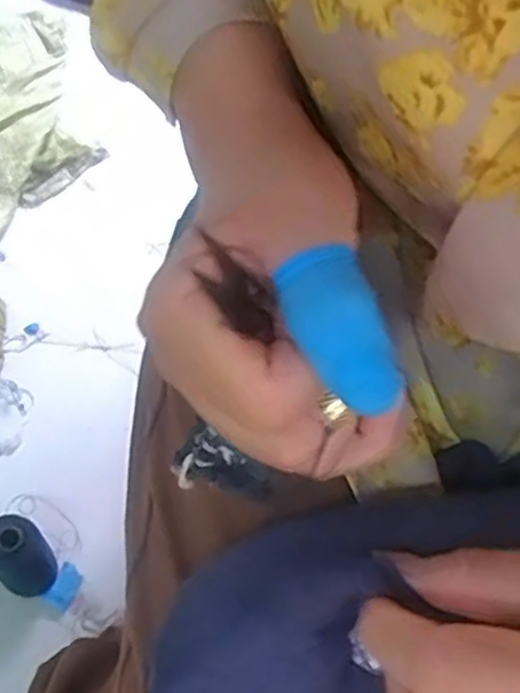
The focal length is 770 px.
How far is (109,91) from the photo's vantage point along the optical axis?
1.01m

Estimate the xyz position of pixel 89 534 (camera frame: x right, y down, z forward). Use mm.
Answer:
(-172, 191, 746)

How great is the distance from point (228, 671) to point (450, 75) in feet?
0.59

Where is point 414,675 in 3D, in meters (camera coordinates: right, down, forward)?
(0.040, 0.089, 0.210)

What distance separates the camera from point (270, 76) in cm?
25.8

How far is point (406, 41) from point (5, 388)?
69.5cm

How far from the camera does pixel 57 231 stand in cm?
93.0

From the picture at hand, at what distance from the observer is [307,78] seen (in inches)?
10.36

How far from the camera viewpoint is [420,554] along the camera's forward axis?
0.832ft

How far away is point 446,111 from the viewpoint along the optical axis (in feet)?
0.66

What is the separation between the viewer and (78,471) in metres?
0.78

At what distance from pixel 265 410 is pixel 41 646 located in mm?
605

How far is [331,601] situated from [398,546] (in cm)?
2.9

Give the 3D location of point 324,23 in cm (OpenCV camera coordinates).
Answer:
(1.6, -9.1, 23.5)

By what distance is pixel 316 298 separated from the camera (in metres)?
0.20

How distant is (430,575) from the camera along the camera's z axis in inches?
9.62
